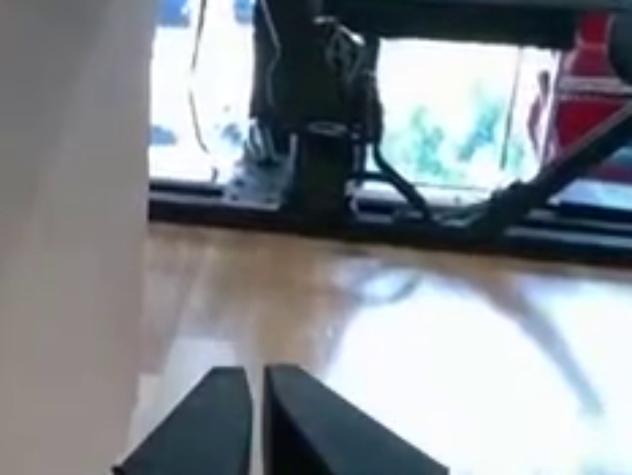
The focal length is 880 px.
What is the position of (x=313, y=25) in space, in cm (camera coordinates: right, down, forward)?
(-0.5, -15.2, 64.2)

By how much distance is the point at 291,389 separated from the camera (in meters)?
0.095

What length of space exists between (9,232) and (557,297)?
483mm

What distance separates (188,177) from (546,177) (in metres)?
0.275

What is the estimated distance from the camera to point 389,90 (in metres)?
0.767

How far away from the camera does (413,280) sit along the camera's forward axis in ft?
2.025

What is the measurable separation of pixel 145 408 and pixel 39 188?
23.6 cm

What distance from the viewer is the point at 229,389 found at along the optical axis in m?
0.094

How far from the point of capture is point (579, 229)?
71.6 centimetres

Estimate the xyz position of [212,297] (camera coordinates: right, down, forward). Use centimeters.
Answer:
(-6.7, 3.8, 55.4)

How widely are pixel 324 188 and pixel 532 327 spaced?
202 mm

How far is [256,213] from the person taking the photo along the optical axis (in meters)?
0.678

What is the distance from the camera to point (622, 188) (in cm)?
77.7

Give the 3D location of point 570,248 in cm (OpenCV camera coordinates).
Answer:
(18.4, 0.9, 68.7)

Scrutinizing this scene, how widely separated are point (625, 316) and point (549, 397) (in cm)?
14.2

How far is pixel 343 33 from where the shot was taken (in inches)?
26.15

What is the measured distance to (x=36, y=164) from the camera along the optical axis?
0.208 meters

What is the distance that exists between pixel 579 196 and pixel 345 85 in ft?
0.712
